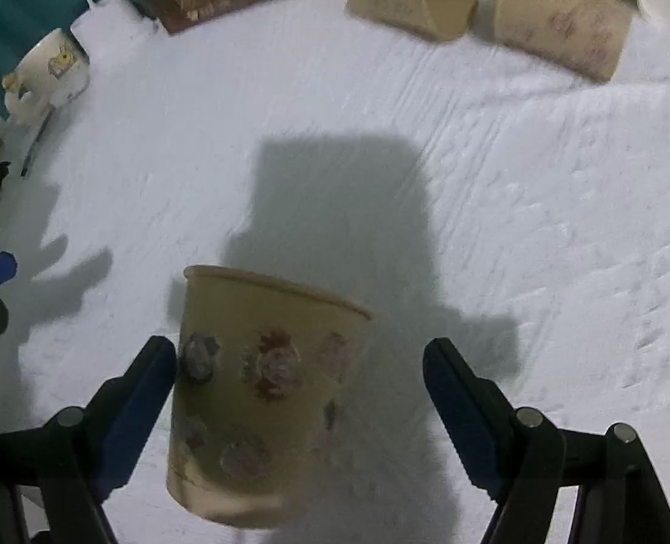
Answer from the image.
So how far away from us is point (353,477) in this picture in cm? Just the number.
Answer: 14.2
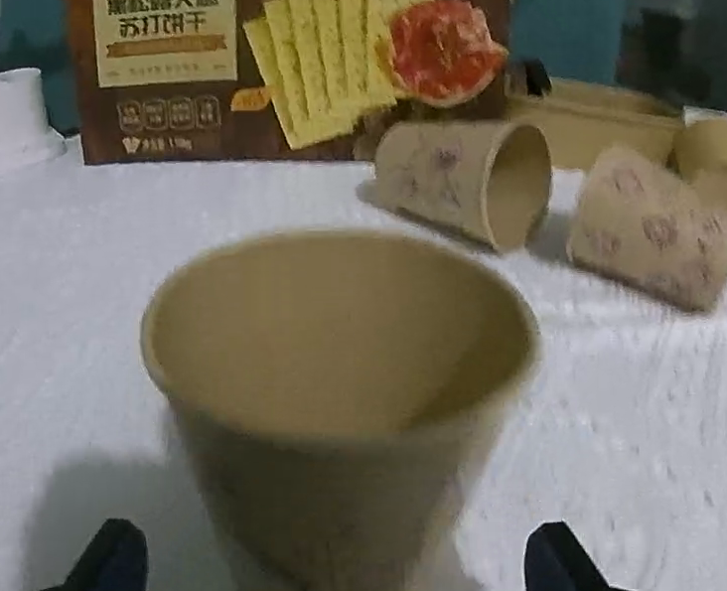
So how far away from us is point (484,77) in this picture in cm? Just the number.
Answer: 42.7
